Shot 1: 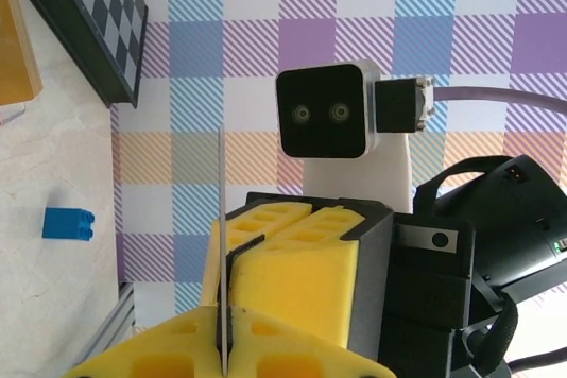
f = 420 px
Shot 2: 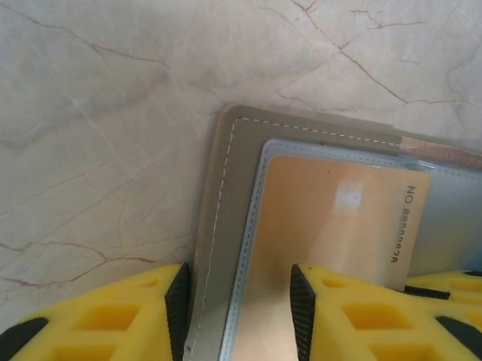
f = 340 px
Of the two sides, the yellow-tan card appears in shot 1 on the left.
